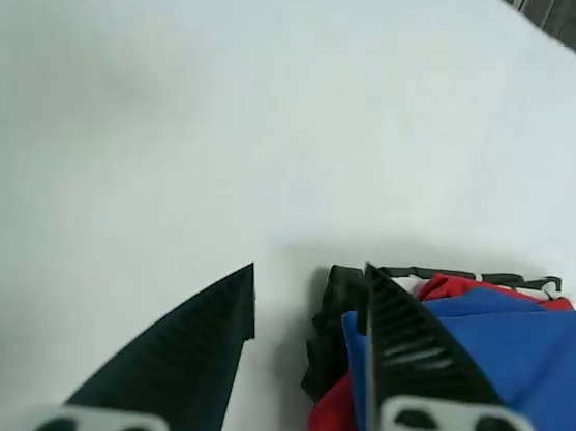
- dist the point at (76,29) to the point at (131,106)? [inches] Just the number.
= 2.1
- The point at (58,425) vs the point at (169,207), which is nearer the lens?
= point at (58,425)
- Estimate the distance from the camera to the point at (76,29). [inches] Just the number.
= 10.6
